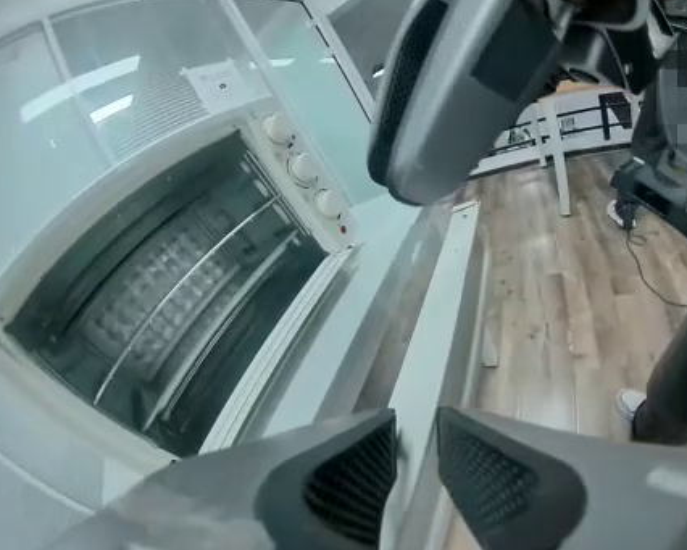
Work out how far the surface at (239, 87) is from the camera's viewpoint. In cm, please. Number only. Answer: 124
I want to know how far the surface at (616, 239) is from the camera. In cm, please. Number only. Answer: 74
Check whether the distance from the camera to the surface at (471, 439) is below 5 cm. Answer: no
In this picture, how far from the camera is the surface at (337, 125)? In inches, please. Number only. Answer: 74
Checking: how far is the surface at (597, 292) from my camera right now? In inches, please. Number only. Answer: 27
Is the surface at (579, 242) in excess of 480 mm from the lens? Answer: yes
